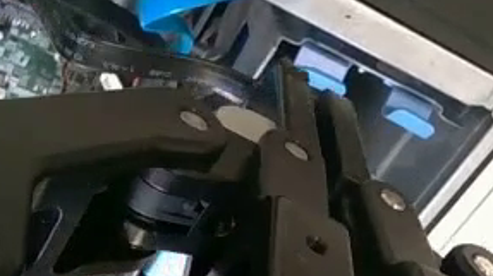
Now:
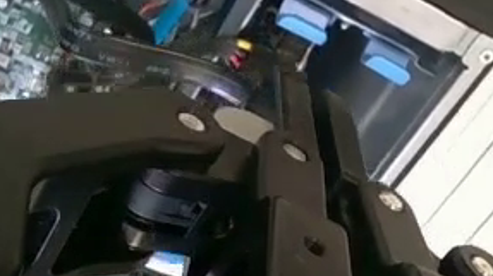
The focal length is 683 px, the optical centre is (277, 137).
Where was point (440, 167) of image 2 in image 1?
hidden
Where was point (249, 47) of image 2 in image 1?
hidden
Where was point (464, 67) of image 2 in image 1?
out of view
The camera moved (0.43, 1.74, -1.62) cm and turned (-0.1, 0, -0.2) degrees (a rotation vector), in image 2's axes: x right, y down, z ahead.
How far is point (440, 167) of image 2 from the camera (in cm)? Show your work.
Same point in image 1: hidden, so can't triangulate
Depth ≈ 44.8 cm
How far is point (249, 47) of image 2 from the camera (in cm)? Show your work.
Same point in image 1: hidden, so can't triangulate
Depth ≈ 21.5 cm
